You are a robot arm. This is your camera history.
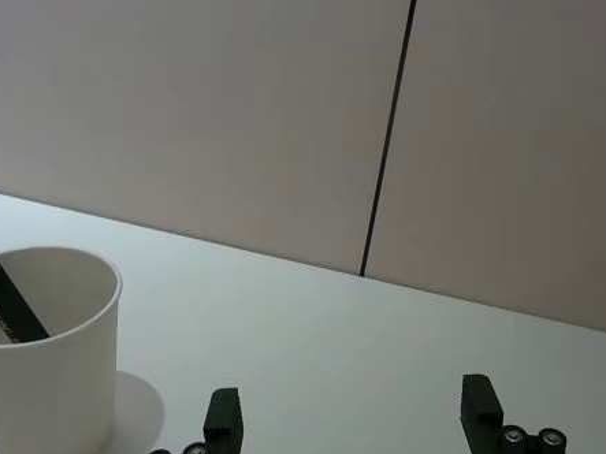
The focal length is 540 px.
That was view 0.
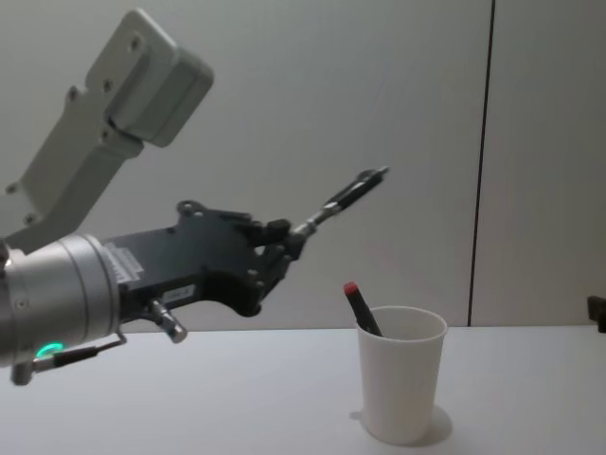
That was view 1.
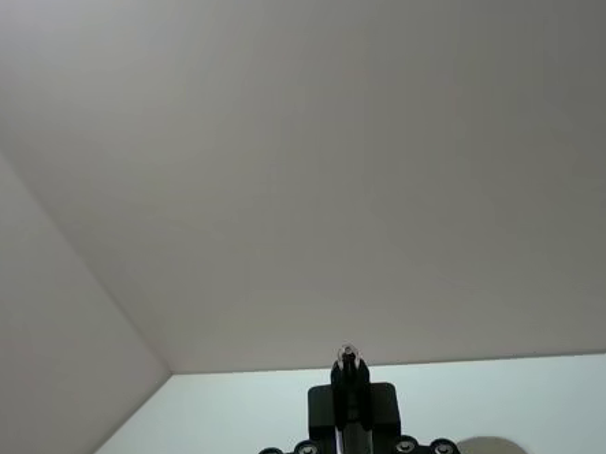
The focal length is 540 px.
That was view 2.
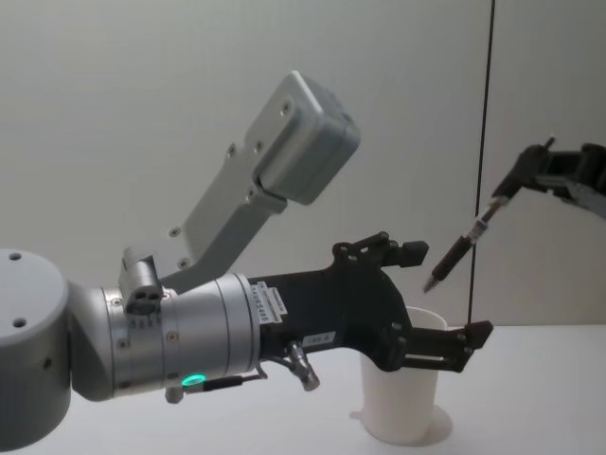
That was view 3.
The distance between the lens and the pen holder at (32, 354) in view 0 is 0.30 m.
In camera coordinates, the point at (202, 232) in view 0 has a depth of 0.63 m.
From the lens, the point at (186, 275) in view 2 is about 0.75 m away.
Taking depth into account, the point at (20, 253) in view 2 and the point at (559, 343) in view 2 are 0.71 m apart.
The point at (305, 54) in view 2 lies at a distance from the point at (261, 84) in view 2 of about 0.06 m.
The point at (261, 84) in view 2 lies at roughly 0.51 m from the camera.
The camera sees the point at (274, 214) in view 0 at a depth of 0.60 m.
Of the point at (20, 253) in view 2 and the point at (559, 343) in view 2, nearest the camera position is the point at (559, 343) in view 2.
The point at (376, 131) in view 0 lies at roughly 0.53 m from the camera.
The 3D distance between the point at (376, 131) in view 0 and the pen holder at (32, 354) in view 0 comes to 0.35 m.
